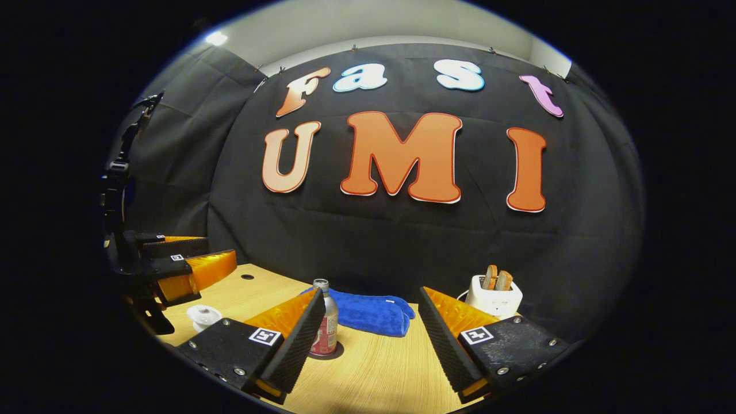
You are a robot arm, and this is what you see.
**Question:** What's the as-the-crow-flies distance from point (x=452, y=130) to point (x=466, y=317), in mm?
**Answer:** 551

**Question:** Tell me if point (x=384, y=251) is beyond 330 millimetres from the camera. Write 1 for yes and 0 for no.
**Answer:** 1

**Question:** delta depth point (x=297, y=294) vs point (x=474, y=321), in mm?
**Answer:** 430

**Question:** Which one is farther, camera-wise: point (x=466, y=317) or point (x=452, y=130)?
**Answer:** point (x=452, y=130)

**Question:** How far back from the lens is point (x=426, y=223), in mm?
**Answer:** 491

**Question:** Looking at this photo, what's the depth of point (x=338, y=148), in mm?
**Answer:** 574

